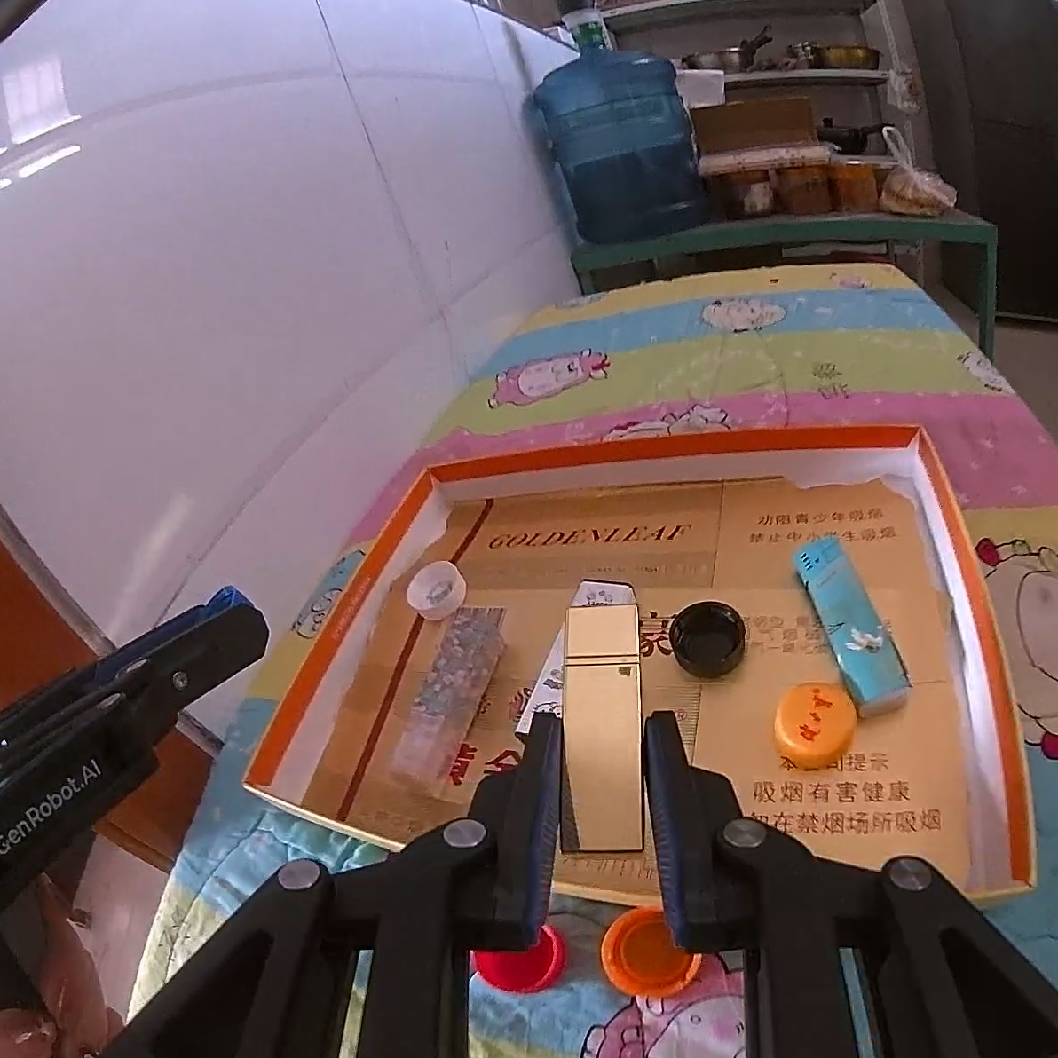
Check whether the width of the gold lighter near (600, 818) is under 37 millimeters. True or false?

True

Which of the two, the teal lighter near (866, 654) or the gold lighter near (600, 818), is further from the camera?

teal lighter

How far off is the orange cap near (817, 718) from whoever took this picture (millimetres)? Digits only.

177

